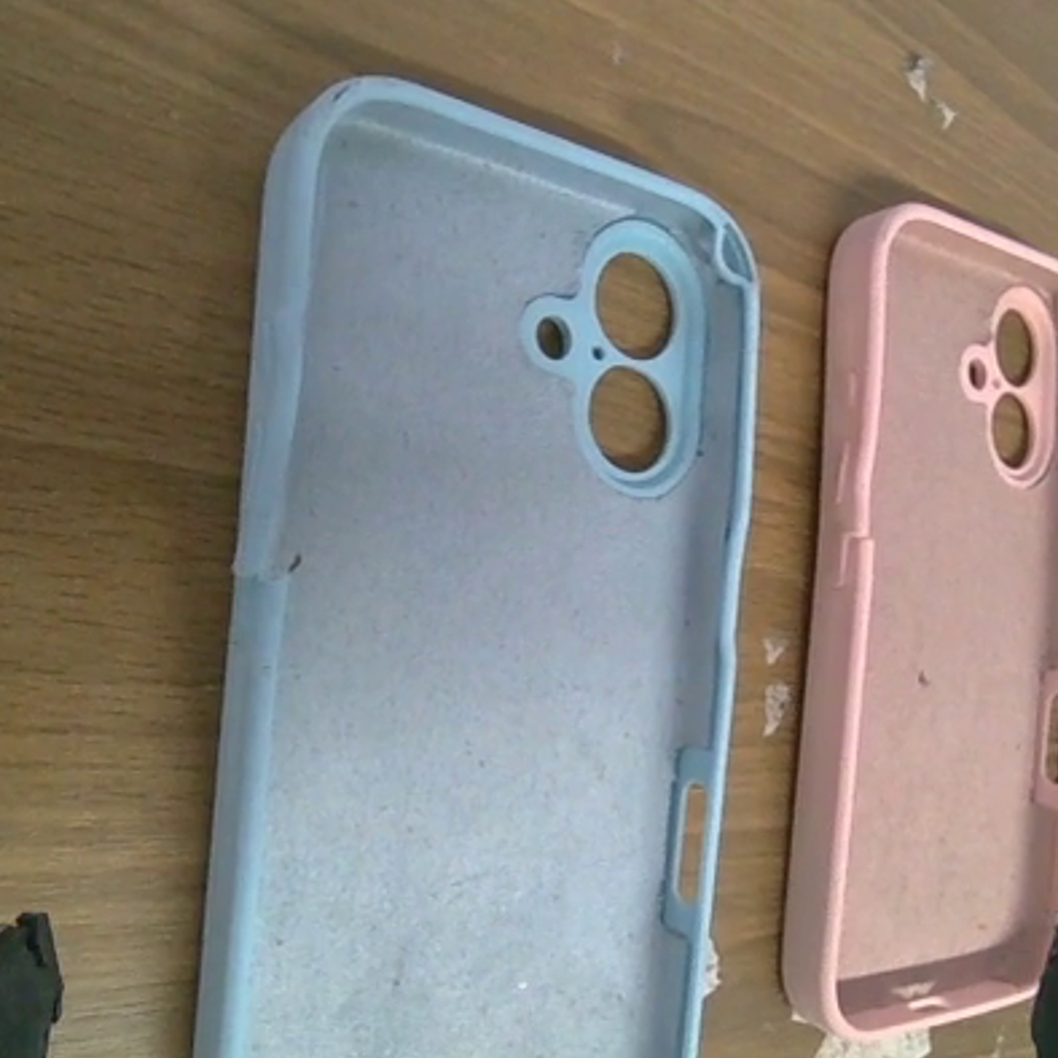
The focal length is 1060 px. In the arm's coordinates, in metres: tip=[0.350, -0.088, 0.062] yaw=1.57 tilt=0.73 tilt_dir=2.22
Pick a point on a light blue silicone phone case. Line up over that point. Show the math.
Light blue silicone phone case: pixel (471, 707)
Where the gripper would land: (325, 872)
Offset right in the picture ≈ 0.021 m
Offset up in the picture ≈ 0.019 m
Picture right, in the arm's axes = (cos(yaw), sin(yaw)) = (cos(1.57), sin(1.57)) = (0.001, 1.000)
Picture up, in the arm's axes = (-sin(yaw), cos(yaw)) = (-1.000, 0.001)
Move = offset right × picture right + offset up × picture up = 0.021 × (0.001, 1.000) + 0.019 × (-1.000, 0.001) = (-0.019, 0.021) m
Goal = tip + move = (0.350, -0.088) + (-0.019, 0.021) = (0.331, -0.067) m
Distance to move = √((-0.019)² + 0.021²) = 0.028 m
Already lined up (within 0.02 m)? 0.028 ≥ 0.02, so no
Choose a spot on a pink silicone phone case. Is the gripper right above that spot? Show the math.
Pink silicone phone case: pixel (968, 627)
Where the gripper would land: (325, 872)
Offset right in the picture ≈ 0.137 m
Offset up in the picture ≈ 0.026 m
Picture right, in the arm's axes = (cos(yaw), sin(yaw)) = (cos(1.57), sin(1.57)) = (0.001, 1.000)
Picture up, in the arm's axes = (-sin(yaw), cos(yaw)) = (-1.000, 0.001)
Move = offset right × picture right + offset up × picture up = 0.137 × (0.001, 1.000) + 0.026 × (-1.000, 0.001) = (-0.026, 0.137) m
Goal = tip + move = (0.350, -0.088) + (-0.026, 0.137) = (0.324, 0.049) m
Distance to move = √((-0.026)² + 0.137²) = 0.139 m
Lined up (within 0.02 m)? 0.139 ≥ 0.02, so no
